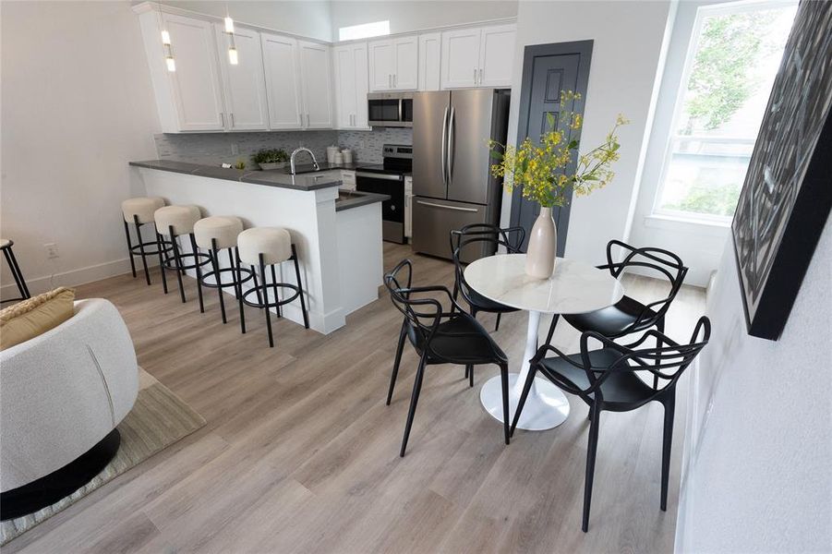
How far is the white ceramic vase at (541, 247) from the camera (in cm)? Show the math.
Edges: (546, 207), (538, 280)
Real span: about 37.7 cm
Span in pixels = sqrt((546 - 538)^2 + (280 - 207)^2) = 73 px
Focal length: about 410 px
Distance from the camera = focal length * real span / span in pixels = 410 * 37.7 / 73 = 211.7 cm
